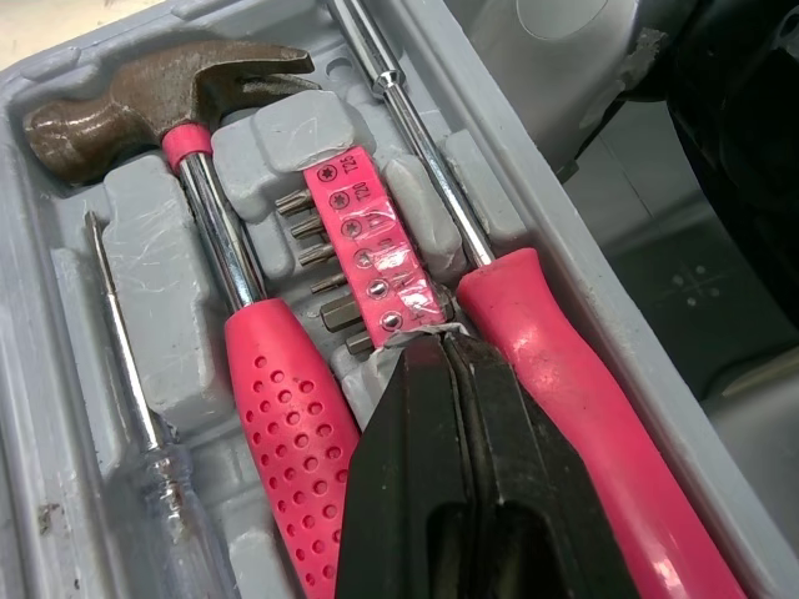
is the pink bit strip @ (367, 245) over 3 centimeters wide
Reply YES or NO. NO
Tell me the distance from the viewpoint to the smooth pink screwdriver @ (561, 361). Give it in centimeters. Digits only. 9.4
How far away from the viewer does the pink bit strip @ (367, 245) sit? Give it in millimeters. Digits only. 107
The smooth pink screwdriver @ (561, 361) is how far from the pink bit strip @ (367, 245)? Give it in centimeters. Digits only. 4.7
